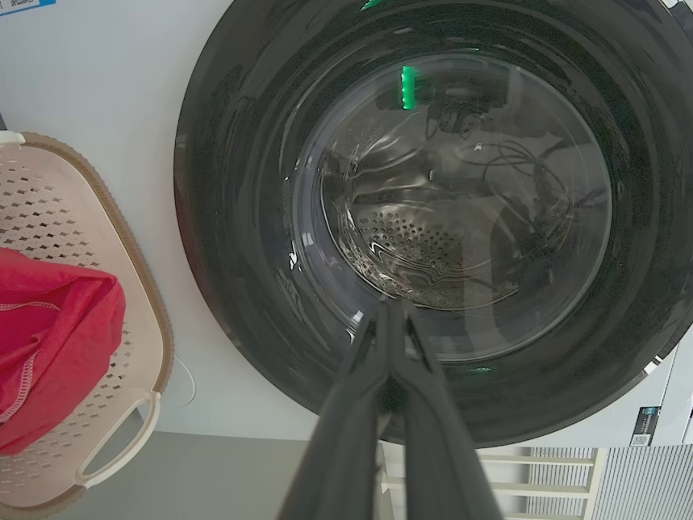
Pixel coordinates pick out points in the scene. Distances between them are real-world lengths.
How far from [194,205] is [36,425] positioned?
8.00 inches

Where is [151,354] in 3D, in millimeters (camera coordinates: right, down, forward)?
(-207, 101, 454)

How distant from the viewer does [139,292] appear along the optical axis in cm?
43.8

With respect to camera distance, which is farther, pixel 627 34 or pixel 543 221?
pixel 543 221

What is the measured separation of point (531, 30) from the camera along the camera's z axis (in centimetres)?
24.7

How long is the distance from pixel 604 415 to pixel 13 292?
0.55 metres

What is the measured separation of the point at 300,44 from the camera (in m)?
0.27

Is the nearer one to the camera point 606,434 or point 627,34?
point 627,34

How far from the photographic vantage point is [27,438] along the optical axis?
0.34 m

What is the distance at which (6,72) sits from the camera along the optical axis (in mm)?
373

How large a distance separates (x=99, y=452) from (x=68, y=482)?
0.06m

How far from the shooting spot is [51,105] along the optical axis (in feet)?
1.24

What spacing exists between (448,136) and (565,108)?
9.5 cm

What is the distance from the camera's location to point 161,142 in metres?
0.37

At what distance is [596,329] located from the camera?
0.32 m

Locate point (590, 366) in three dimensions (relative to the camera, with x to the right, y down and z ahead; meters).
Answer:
(0.219, 0.098, 0.332)

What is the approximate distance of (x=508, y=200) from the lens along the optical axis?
0.33 m

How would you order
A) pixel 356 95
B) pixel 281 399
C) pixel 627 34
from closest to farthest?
pixel 627 34, pixel 356 95, pixel 281 399

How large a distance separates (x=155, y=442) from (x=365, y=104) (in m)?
0.56

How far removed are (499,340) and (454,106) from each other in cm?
22.3

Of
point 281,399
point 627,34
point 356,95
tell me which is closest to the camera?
point 627,34

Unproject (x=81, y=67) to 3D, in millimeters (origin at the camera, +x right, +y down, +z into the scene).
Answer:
(-226, -165, 352)

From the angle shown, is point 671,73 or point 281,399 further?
point 281,399
